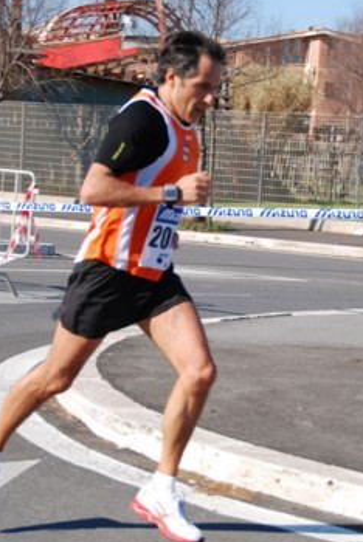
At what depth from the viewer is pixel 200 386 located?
4901 mm

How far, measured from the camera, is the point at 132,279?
494 centimetres

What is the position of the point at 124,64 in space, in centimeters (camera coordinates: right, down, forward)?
(-152, -556, 3414)

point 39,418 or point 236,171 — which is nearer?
point 39,418

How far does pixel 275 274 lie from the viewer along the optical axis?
56.7 feet

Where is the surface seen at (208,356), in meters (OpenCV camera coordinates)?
(0.11, 0.34, 4.94)

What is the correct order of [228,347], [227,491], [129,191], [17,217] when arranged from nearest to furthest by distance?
[129,191] < [227,491] < [228,347] < [17,217]

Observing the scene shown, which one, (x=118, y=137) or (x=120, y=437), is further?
(x=120, y=437)

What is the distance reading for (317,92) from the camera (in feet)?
169

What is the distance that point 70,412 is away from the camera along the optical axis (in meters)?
7.43

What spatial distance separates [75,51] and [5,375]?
2692 cm

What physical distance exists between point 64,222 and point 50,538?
836 inches

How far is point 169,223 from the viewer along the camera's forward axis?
4.99m

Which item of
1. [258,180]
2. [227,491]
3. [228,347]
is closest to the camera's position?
[227,491]

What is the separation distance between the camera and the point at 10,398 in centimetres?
512

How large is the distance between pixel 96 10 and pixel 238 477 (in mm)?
28920

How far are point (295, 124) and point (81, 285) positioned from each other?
24.4 metres

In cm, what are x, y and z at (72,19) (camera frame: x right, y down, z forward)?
(-297, -685, 3458)

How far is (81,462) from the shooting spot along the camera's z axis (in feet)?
20.7

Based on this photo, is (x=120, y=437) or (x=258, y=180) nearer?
(x=120, y=437)

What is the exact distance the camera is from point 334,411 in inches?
280

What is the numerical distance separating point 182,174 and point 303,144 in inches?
953

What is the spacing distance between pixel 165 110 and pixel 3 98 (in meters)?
27.4
